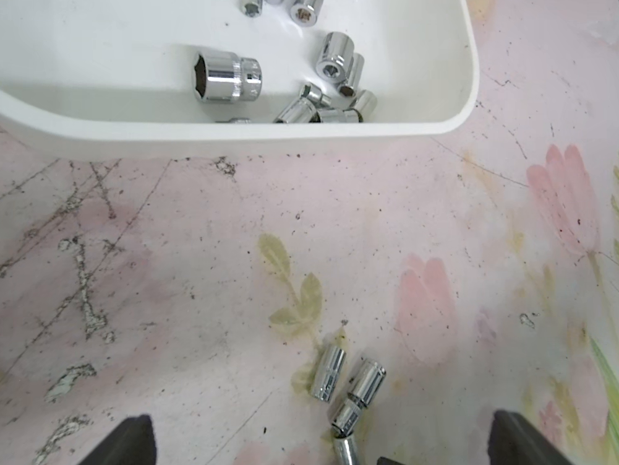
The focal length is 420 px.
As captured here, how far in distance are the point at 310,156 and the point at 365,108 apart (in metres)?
0.050

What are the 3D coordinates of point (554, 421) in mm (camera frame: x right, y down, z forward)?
(185, 132, 316)

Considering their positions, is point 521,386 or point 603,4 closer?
point 521,386

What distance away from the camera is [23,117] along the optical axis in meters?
0.120

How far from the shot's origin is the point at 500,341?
0.992 ft

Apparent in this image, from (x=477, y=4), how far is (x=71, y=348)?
15.47 inches

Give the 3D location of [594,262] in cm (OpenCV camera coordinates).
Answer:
(26.7, 2.6, 38.3)

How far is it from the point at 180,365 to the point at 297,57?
0.174m

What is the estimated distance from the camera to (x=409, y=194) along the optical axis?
0.283m

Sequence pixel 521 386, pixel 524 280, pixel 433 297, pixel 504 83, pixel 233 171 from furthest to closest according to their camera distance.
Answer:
pixel 504 83
pixel 524 280
pixel 521 386
pixel 433 297
pixel 233 171

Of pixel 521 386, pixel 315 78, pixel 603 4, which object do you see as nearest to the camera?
pixel 315 78

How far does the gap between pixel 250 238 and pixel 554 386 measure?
265 mm

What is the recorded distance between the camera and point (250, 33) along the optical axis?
0.238m

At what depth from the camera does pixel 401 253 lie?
0.270 meters

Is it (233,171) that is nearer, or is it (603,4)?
(233,171)

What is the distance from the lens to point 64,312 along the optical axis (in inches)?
6.97

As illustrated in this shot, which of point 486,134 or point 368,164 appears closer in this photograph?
point 368,164

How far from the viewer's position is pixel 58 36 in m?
0.189

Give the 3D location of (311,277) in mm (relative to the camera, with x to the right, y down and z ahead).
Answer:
(1, 23, 235)

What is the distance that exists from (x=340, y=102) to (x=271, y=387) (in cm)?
16.1

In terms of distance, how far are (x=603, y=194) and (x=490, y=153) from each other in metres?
0.174

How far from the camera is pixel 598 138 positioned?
0.433 meters

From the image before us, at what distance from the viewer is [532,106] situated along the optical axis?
37.9 cm
